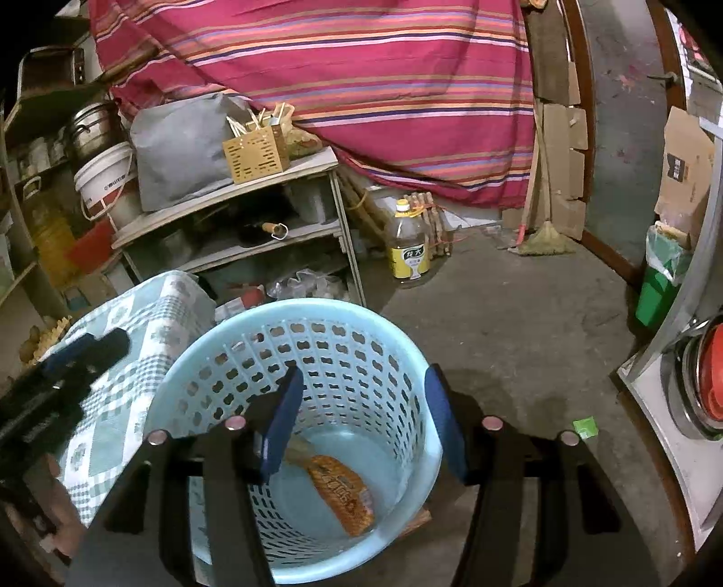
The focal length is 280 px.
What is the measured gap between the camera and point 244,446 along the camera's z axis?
0.221ft

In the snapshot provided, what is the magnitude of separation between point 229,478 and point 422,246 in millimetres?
1013

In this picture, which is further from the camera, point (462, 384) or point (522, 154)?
point (522, 154)

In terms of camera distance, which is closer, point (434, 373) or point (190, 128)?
point (434, 373)

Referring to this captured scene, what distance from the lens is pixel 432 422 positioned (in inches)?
6.27

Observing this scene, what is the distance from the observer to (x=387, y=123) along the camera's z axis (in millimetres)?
900

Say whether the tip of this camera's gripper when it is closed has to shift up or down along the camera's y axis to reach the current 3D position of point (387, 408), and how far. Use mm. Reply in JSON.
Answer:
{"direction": "down", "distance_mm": 87}

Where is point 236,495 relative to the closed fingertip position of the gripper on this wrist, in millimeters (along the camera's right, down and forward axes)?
(-30, 9, -83)

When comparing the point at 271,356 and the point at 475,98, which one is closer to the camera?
the point at 271,356

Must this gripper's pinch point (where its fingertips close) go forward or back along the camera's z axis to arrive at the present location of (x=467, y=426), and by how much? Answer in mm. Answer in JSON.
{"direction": "back", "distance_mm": 54}

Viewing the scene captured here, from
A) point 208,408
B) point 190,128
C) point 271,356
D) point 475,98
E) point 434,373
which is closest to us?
point 434,373

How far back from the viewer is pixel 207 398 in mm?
248

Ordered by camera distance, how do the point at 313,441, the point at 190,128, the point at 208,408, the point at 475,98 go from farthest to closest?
the point at 475,98, the point at 190,128, the point at 313,441, the point at 208,408

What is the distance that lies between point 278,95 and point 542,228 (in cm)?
129.2

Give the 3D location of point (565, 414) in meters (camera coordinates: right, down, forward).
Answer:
(0.564, 0.328, 0.569)

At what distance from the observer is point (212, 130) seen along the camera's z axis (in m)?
0.600

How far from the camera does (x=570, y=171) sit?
100.0cm

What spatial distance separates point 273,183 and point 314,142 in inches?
12.00

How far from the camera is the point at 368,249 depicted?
3.865 feet

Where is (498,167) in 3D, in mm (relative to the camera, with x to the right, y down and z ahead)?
(626, -595, 1078)

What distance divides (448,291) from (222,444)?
3.460ft

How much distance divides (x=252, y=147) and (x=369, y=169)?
1.805 ft

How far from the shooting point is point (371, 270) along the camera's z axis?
1.208m

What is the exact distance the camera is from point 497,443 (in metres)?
0.064

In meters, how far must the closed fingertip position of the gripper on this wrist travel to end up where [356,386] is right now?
0.202

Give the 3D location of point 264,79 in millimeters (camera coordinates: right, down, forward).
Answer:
(-349, -771, 716)

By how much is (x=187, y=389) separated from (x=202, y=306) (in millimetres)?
284
